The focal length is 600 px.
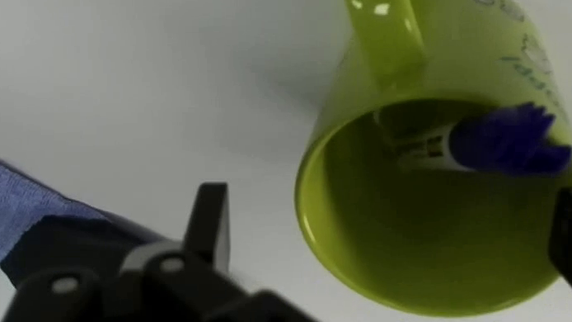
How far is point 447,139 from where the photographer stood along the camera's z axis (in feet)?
0.586

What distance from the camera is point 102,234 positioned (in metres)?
0.358

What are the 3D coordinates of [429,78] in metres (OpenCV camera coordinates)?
(0.040, -0.023, 0.168)

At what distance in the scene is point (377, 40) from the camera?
0.173 metres

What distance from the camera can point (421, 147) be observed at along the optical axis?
214mm

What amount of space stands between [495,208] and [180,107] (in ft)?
0.524

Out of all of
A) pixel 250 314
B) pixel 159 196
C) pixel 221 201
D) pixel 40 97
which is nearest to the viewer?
pixel 250 314

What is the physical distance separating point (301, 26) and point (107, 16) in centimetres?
9.3

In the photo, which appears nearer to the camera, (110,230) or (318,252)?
(318,252)

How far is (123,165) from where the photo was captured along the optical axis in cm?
33.8

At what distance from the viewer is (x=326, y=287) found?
14.19 inches

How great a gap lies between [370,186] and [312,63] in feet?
0.207

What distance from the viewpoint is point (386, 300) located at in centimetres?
20.9

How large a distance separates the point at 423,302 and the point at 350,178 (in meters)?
0.058

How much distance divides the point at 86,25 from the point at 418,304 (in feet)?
0.649

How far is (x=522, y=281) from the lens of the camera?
19.6 cm

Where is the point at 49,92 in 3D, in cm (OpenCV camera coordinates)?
(-12.5, -3.6, 31.8)

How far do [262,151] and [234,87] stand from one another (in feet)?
0.125

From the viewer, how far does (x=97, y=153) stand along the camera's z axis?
33.6cm

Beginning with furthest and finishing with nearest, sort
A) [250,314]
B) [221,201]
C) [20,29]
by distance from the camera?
[20,29], [221,201], [250,314]

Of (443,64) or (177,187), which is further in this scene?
(177,187)

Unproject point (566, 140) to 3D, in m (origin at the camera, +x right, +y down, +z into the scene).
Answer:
(0.070, -0.005, 0.151)
